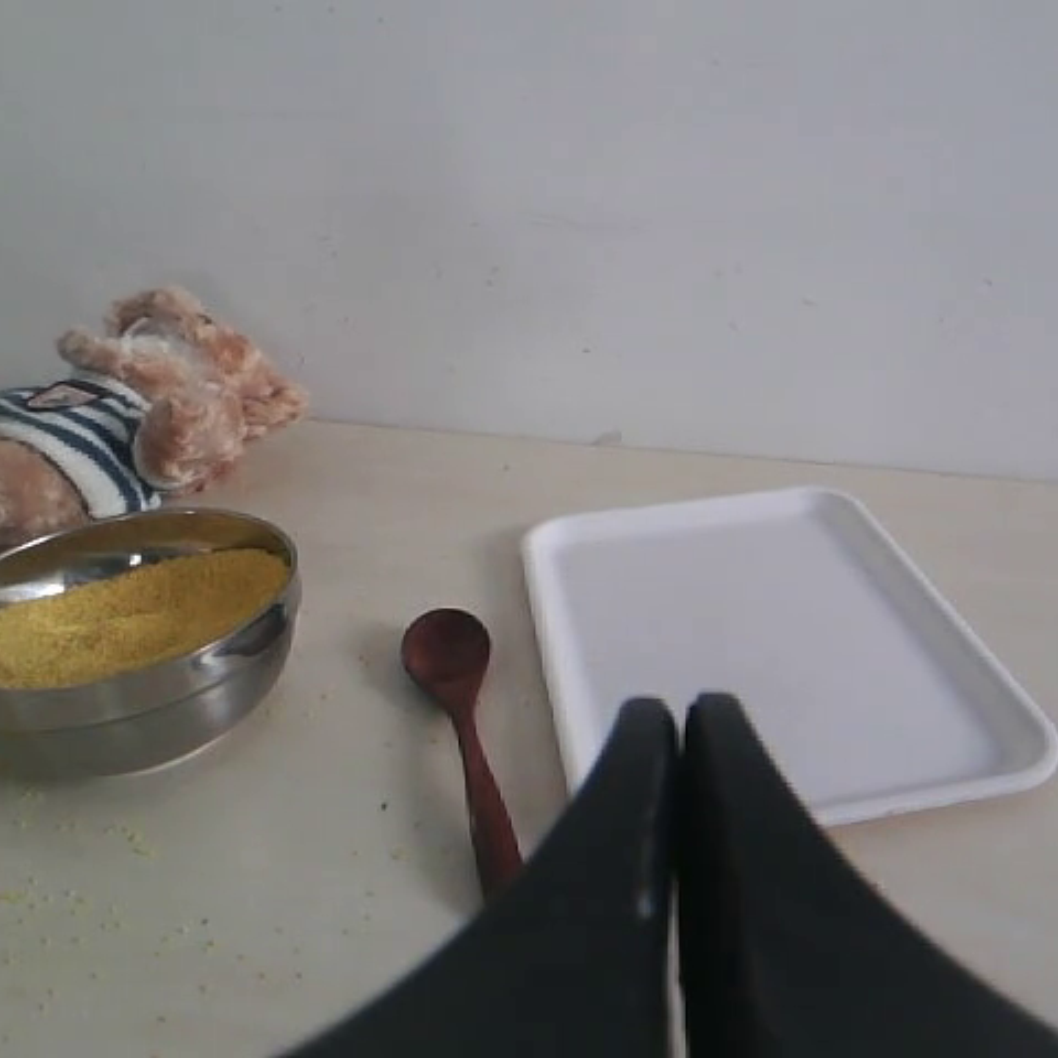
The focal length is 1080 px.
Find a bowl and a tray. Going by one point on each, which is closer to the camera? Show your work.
Bowl: at (146, 717), depth: about 40.6 cm
Tray: at (776, 600), depth: about 55.9 cm
Comparison: 40.6 < 55.9
Closer to the camera: bowl
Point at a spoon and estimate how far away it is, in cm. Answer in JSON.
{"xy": [444, 644], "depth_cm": 50.4}
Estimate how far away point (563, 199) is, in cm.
66.7
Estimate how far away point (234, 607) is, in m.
0.470
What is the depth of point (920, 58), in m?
0.585
